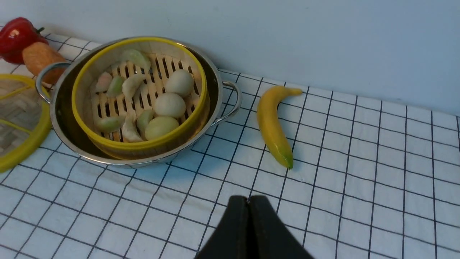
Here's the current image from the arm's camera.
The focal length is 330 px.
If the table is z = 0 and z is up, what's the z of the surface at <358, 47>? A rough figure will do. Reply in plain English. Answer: Its height is 111 mm.
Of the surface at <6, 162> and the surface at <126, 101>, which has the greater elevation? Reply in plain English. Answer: It's the surface at <126, 101>.
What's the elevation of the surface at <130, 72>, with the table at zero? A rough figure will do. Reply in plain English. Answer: It's 72 mm up.
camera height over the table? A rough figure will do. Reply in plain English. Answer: It's 488 mm up.
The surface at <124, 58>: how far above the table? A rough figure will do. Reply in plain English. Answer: It's 84 mm up.
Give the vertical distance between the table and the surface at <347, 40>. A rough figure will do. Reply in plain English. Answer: It's 122 mm up.
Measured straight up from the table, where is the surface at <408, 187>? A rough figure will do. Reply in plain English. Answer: It's 0 mm up.
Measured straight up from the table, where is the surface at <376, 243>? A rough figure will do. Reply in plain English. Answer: It's 0 mm up.
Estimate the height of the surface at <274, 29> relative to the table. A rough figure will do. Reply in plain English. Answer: Its height is 117 mm.
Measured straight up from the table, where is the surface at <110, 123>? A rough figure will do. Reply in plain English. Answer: Its height is 74 mm.
